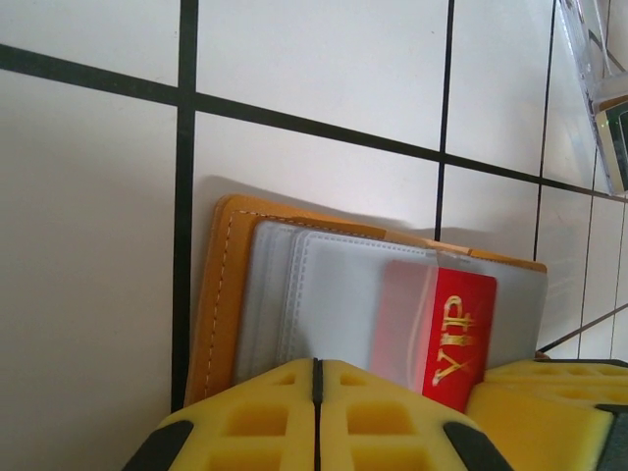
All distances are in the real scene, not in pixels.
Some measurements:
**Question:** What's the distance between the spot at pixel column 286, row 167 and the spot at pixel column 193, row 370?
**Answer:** Around 53 millimeters.

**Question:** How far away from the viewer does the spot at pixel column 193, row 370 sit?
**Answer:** Around 85 millimeters.

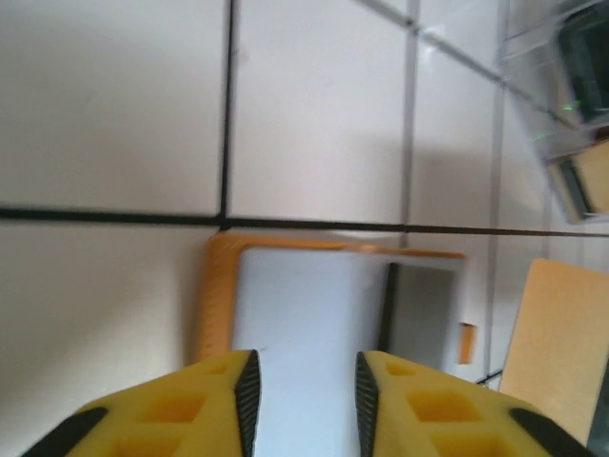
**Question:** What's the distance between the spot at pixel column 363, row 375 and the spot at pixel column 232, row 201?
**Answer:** Around 70 millimeters.

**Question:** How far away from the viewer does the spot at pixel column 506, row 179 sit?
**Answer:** Around 260 millimeters.

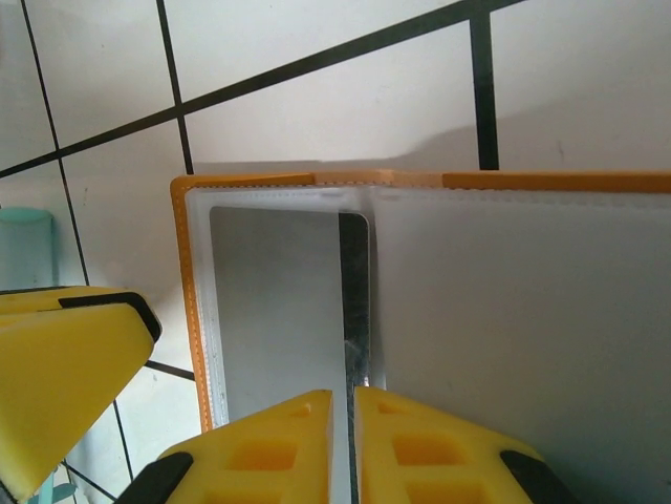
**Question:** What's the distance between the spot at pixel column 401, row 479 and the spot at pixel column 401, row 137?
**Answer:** Around 70 millimeters.

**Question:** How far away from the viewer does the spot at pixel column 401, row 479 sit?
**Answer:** Around 56 millimeters.

